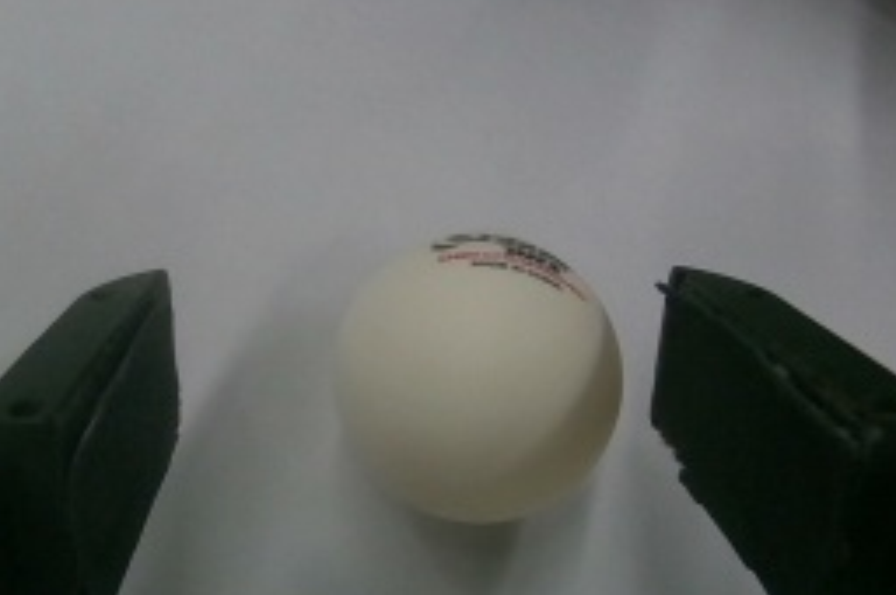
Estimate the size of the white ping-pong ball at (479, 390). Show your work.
True size ~ 3.9 cm
Opposite edges: (479, 236), (479, 523)
Size in pixels = 523 - 236 = 287 px
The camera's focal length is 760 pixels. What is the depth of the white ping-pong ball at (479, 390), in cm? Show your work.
Distance = focal length * true size / size in pixels = 760 * 3.9 / 287 = 10.3 cm
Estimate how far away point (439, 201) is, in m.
0.16
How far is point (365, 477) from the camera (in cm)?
12.0
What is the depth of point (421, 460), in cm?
10.0
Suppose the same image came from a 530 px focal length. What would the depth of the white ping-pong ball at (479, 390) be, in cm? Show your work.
Distance = focal length * true size / size in pixels = 530 * 3.9 / 287 = 7.2 cm
